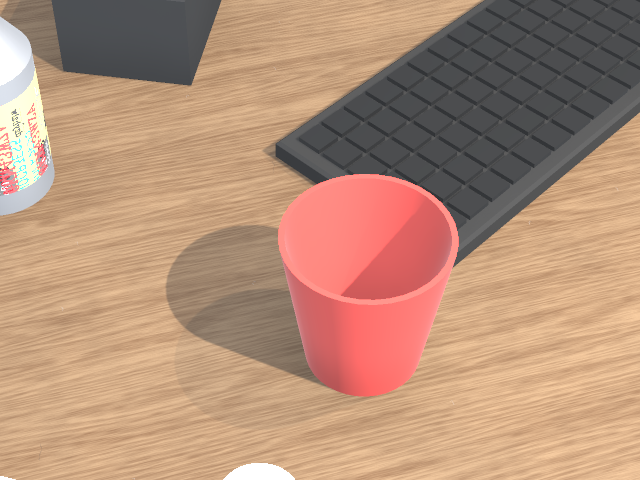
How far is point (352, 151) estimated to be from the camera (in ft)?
2.47

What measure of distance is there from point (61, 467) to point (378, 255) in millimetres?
186

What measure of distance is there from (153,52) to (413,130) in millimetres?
166

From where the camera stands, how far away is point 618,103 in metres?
0.79

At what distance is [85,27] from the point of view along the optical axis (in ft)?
2.62

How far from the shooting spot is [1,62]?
680 mm

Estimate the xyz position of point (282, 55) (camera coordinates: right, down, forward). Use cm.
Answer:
(-2.4, -11.6, 84.0)

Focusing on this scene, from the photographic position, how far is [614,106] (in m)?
0.79

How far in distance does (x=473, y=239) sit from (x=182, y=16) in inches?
8.62

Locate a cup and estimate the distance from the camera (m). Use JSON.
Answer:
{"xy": [366, 261], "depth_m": 0.674}

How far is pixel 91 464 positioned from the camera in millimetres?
628

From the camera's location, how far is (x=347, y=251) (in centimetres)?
66.8

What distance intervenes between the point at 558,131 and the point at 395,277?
15.9 cm

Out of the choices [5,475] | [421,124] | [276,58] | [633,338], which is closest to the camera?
[5,475]

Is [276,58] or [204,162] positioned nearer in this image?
[204,162]

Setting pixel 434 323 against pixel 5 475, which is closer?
pixel 5 475

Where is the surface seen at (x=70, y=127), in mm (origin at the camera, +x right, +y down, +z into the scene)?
(-148, -67, 791)

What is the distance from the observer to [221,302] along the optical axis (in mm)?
698
